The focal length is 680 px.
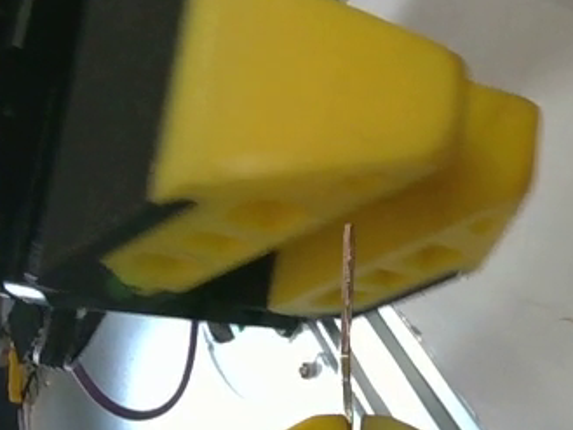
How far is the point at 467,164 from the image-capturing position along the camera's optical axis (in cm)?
10.4

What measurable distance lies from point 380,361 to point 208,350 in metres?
0.21

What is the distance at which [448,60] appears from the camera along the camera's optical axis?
0.09 m

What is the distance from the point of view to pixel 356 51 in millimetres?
85

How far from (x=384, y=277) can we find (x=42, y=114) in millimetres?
72

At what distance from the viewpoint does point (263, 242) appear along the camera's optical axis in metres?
0.10

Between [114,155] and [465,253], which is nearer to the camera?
[114,155]

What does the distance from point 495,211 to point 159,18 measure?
2.20 inches

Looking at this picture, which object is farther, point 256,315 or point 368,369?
point 368,369

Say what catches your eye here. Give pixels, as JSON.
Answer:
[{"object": "key", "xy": [347, 314]}]

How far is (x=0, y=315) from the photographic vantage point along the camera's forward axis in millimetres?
1184

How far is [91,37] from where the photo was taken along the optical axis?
109 millimetres

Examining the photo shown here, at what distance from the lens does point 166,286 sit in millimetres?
121

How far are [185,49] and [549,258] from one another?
24.2 centimetres

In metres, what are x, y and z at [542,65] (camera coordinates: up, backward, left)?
(0.072, -0.317, -0.123)

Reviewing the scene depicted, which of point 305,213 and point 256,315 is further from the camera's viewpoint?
point 256,315

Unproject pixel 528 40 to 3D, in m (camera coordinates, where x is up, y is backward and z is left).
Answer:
(0.087, -0.329, -0.120)

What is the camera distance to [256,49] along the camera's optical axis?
86mm
